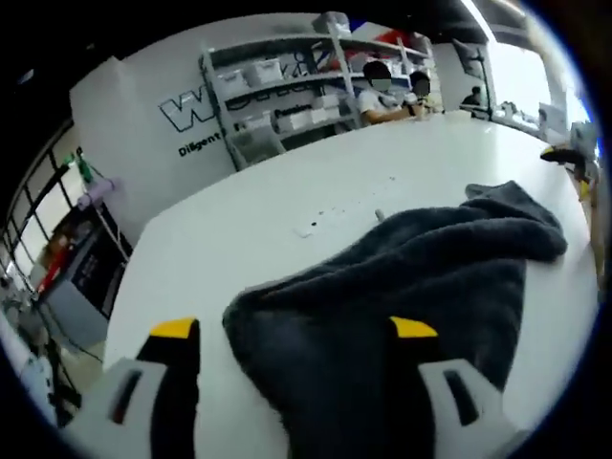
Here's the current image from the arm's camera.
Operator: Taking depth into account, what's the distance between point (390, 103) and point (292, 331), in millimetres? Reply in plain English.
Robot: Around 1583 mm.
Operator: Give the depth of point (292, 331) relative to the camera. In millimetres, please. Reply in plain English.
Robot: The camera is 174 mm from point (292, 331).
Operator: Tell me how far into the scene point (346, 357) sits, measured from the camera. In millimetres, please. Reply in plain English.
Robot: Around 145 mm.
Operator: Compute the depth of point (390, 103) in camera coordinates. In millimetres, please. Reply in plain English.
Robot: 1167 mm from the camera.
Operator: Looking at this photo, what's the depth of point (390, 120), in millimetres? Reply in plain English.
Robot: 1114 mm.
Operator: Which one is more in the foreground, point (258, 76) or point (361, 323)? Reply in plain English.
Robot: Point (361, 323) is nearer the lens.
Operator: What is the distance between the camera and point (392, 130), in millimetres? Reply in plain English.
Robot: Approximately 805 mm.
Operator: Find the distance between point (346, 357) and point (392, 130). In millimetres, please. Reply in plain English.
Robot: Roughly 968 mm in a straight line.
